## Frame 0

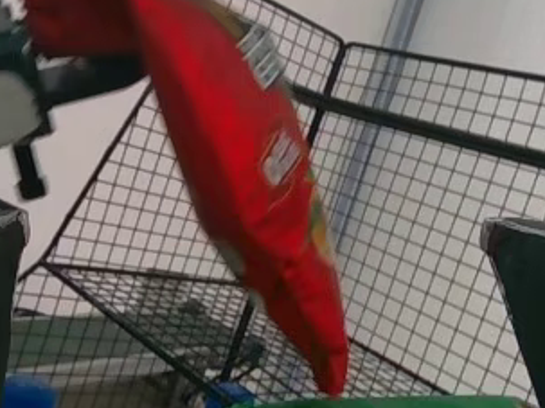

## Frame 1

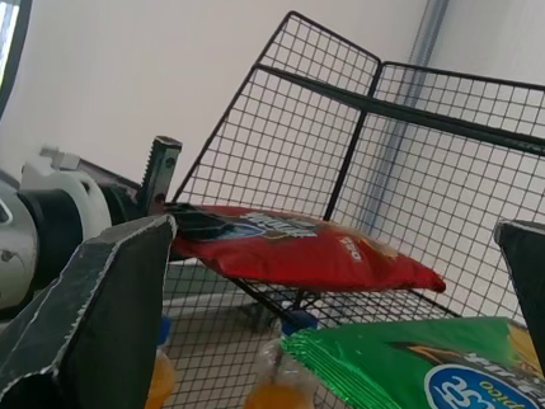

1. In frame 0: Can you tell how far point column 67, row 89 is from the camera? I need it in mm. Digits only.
258
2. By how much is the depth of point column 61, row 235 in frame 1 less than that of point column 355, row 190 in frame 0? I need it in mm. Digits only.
639
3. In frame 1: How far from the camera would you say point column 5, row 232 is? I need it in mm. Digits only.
232
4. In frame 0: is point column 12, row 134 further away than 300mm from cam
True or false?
False
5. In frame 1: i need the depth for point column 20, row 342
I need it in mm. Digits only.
63
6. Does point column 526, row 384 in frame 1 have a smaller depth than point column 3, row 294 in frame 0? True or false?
False
